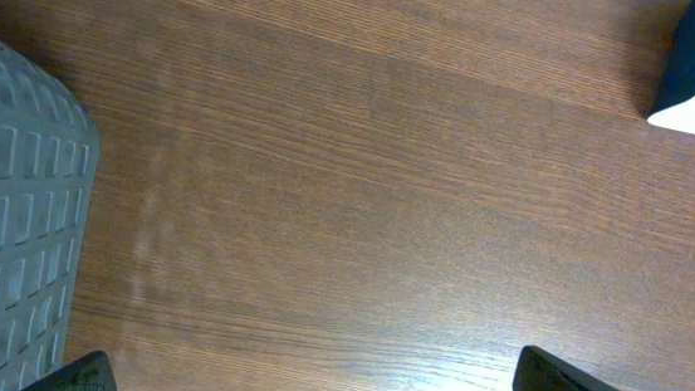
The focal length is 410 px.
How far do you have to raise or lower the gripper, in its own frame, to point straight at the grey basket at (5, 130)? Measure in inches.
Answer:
up 1.1
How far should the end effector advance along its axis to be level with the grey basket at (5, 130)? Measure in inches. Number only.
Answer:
5.1
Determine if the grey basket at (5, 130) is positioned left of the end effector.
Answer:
yes
